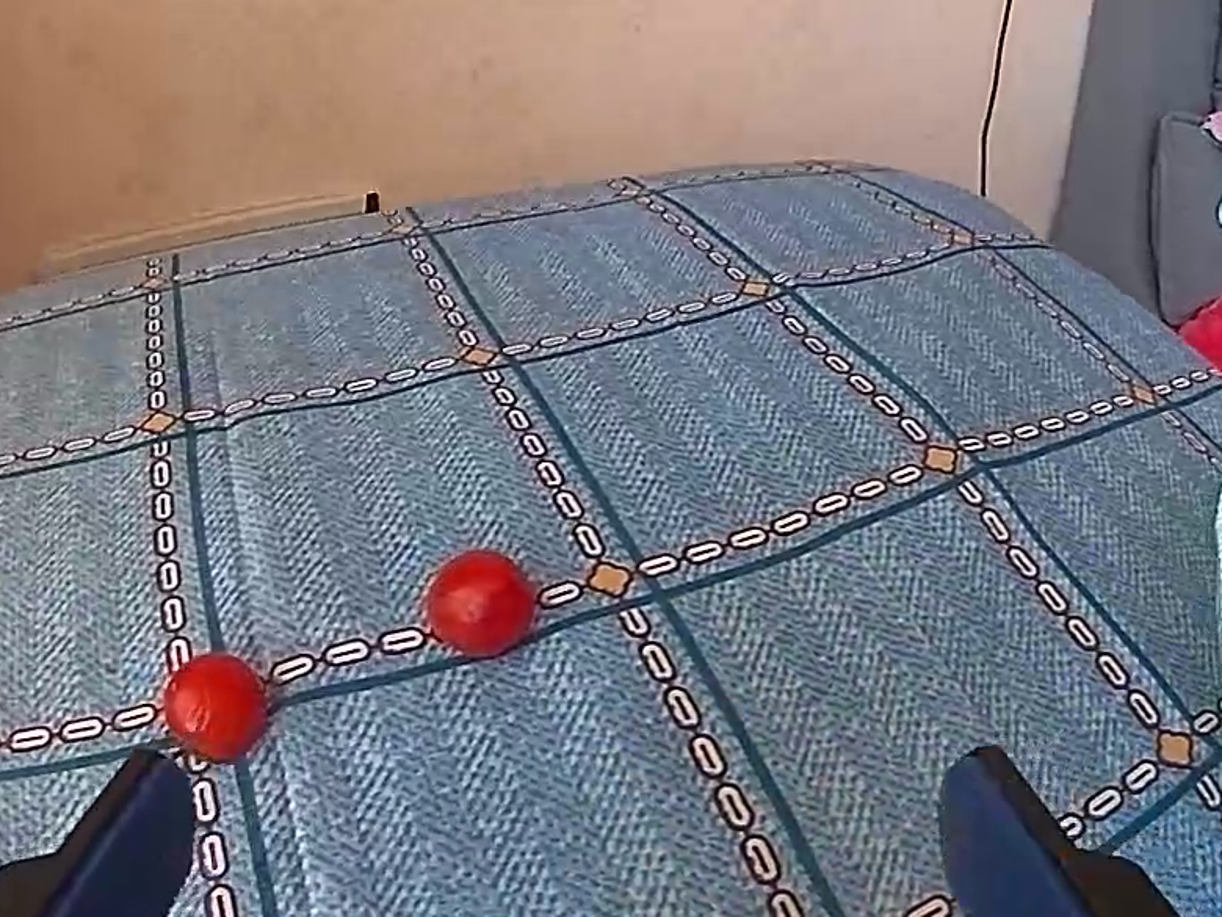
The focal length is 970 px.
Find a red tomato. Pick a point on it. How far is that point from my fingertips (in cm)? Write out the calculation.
Where the fingertips would meet: pixel (557, 747), depth ≈ 13.1 cm
Red tomato: pixel (477, 602), depth ≈ 25.4 cm
Forward = object depth − fingertip depth = 25.4 − 13.1 = 12.3 cm
Right of the fingertips ≈ -2.1 cm
Down from the fingertips ≈ -0.7 cm
Distance = √(forward² + right² + down²) = √(12.3² + (-2.1)² + (-0.7)²) = 12.5 cm
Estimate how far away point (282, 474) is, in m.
0.314
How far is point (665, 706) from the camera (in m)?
0.250
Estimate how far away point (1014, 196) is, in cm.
141.2
